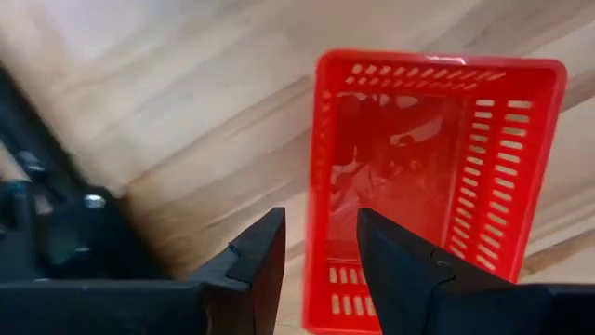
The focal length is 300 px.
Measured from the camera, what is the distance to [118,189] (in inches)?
8.53

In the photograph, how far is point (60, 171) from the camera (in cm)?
20.2

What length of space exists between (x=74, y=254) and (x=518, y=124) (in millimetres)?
280

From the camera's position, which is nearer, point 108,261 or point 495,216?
point 495,216

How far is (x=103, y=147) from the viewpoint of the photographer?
210 mm

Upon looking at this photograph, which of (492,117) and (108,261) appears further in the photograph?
(108,261)

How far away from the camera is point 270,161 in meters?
0.209

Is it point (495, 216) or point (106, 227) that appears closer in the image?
point (495, 216)

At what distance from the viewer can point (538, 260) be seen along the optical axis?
8.79 inches

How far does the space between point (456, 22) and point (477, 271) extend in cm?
17.5

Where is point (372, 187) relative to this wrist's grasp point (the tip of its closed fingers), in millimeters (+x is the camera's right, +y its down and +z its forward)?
(39, -7, 94)

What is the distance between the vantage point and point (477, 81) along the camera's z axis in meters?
0.148

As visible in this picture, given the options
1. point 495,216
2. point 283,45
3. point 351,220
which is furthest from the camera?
point 351,220

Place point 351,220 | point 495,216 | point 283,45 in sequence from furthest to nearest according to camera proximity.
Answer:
point 351,220 → point 283,45 → point 495,216

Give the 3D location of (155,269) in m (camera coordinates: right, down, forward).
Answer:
(-0.108, 0.074, 0.224)

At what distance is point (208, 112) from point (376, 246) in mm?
155

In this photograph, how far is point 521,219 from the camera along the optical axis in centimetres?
14.8

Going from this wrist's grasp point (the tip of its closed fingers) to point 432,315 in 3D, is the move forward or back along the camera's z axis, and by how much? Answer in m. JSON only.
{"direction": "back", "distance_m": 0.050}

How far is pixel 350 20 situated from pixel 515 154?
120mm

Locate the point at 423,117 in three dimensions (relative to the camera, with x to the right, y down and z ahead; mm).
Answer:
(78, -33, 189)

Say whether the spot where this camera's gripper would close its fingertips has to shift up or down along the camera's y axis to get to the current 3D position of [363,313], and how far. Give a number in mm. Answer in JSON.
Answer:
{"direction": "down", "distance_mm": 66}

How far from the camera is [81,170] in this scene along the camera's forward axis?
0.213 meters

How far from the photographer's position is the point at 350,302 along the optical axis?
18.5 centimetres

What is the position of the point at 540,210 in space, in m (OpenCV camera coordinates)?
(0.173, 0.029, 0.213)

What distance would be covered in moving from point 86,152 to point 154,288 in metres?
0.224

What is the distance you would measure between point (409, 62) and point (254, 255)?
107 millimetres

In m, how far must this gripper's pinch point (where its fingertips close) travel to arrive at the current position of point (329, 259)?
0.118
